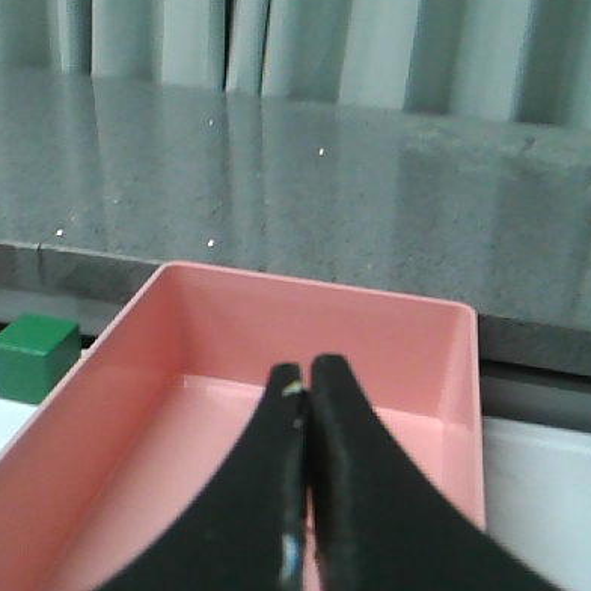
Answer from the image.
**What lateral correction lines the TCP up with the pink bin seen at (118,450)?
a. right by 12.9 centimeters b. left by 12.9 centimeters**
b

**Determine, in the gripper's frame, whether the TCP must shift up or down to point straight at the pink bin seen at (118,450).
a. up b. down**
b

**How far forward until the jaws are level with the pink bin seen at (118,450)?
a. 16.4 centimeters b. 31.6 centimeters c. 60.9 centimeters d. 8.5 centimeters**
b

